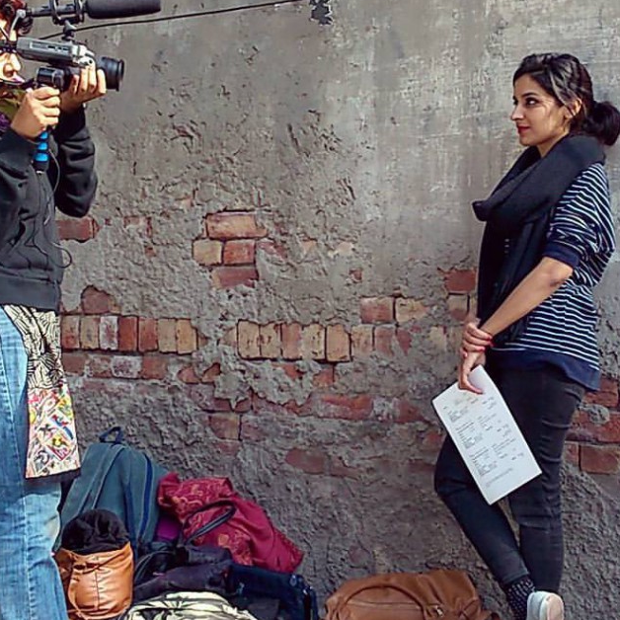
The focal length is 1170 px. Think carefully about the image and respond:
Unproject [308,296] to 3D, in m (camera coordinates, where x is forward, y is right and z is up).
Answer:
(4.00, 0.00, 0.05)

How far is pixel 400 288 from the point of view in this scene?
3.81 metres

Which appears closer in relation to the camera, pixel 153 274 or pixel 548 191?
pixel 548 191

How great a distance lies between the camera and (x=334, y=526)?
3.96 meters

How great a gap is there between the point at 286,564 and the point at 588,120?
169cm

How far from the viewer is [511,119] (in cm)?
353

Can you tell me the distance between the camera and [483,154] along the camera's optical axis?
3652 mm

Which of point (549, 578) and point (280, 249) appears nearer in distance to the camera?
point (549, 578)

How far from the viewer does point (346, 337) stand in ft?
12.9

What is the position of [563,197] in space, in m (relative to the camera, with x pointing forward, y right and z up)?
(3.17, 0.69, 0.31)

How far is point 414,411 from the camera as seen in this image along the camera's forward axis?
379 centimetres

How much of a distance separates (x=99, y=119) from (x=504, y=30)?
164 centimetres

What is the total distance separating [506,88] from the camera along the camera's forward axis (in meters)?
3.60

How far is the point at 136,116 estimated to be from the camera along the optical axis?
4.34 metres

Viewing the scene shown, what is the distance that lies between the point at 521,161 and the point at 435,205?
1.31 ft

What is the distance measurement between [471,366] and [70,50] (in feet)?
4.58

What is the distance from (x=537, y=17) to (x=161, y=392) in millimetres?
1892

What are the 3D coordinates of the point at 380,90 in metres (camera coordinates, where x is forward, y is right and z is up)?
(3.83, 0.23, 0.72)

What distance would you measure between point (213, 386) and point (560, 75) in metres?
1.70

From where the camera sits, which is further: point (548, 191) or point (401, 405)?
point (401, 405)

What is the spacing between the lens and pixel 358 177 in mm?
3872
